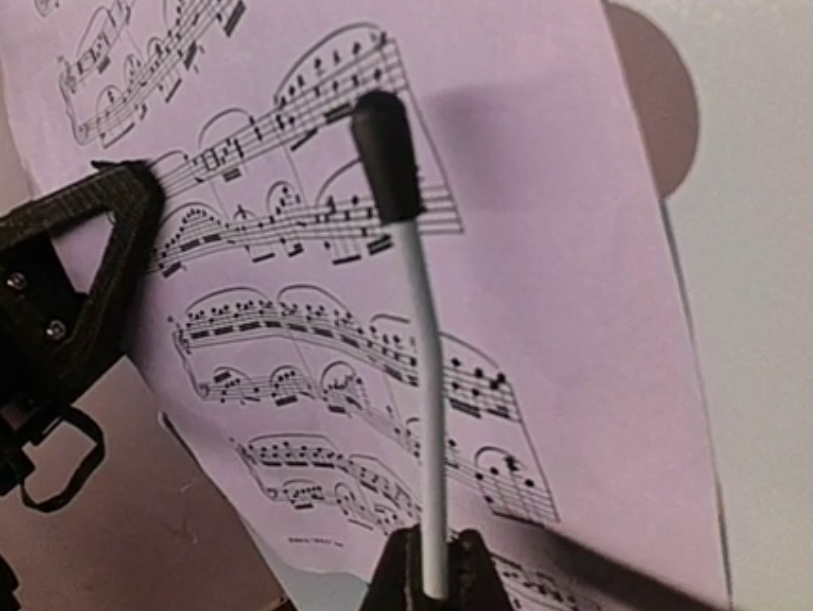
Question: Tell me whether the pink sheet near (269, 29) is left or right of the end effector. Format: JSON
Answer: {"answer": "left"}

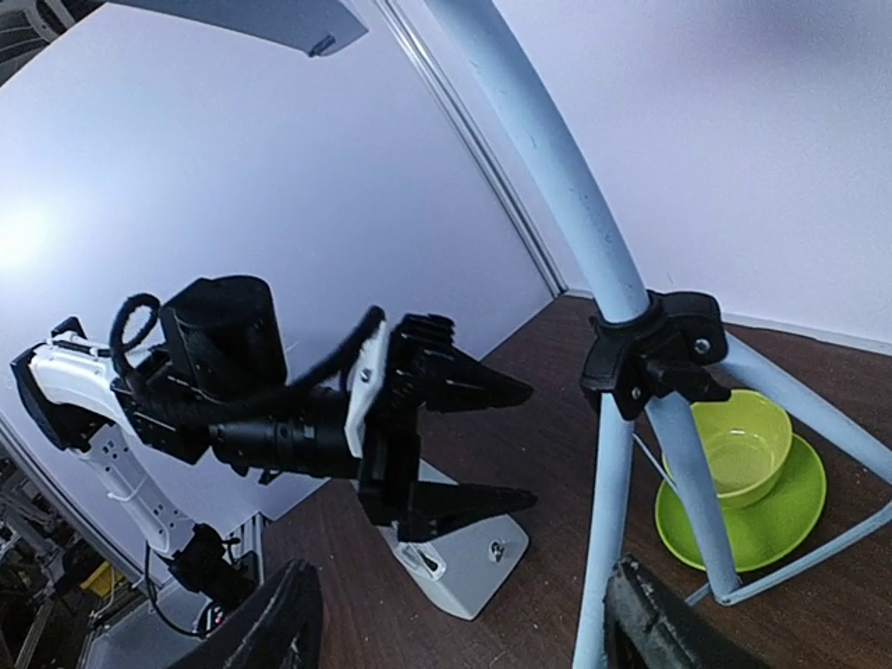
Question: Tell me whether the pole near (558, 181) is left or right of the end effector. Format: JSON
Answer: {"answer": "right"}

